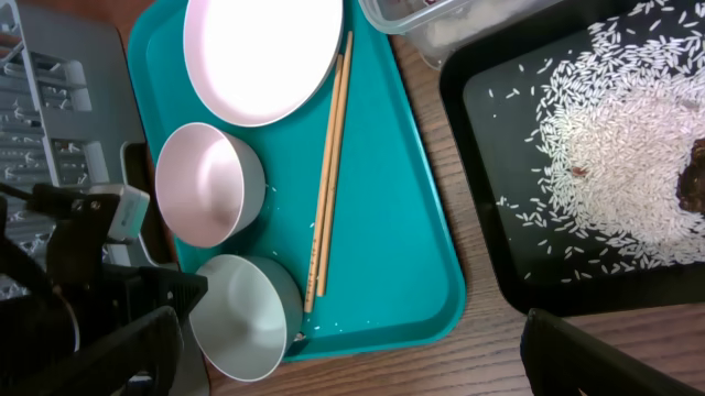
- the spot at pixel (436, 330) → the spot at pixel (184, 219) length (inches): 11
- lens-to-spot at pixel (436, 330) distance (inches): 11
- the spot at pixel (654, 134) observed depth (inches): 9
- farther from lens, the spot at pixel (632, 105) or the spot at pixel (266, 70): spot at pixel (266, 70)
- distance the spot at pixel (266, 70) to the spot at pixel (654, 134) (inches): 12
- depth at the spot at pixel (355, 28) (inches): 12
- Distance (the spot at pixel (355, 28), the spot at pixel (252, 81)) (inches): 5
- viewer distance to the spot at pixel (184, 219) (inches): 15
